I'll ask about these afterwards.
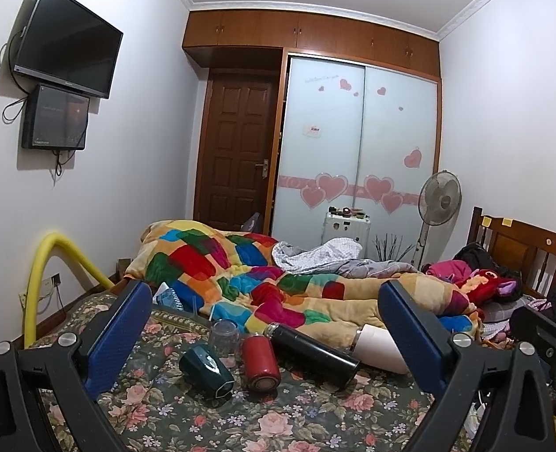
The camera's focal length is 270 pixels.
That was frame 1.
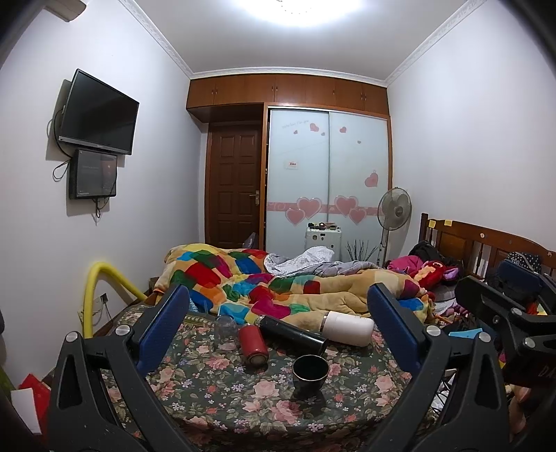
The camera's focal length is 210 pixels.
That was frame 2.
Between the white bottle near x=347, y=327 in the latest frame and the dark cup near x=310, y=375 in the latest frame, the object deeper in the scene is the white bottle.
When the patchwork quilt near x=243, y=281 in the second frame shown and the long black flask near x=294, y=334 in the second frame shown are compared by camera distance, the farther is the patchwork quilt.
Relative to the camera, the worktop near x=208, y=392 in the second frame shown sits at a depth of 33.8 cm.
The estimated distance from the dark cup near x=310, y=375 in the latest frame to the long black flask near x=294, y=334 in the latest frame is 13.3 cm.
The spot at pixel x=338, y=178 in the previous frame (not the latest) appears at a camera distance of 233.3 cm.
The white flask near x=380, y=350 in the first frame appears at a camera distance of 47.6 cm.
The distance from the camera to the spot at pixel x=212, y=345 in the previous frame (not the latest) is 48.1 cm.
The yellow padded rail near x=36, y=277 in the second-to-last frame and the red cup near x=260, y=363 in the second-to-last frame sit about 117.7 cm from each other.
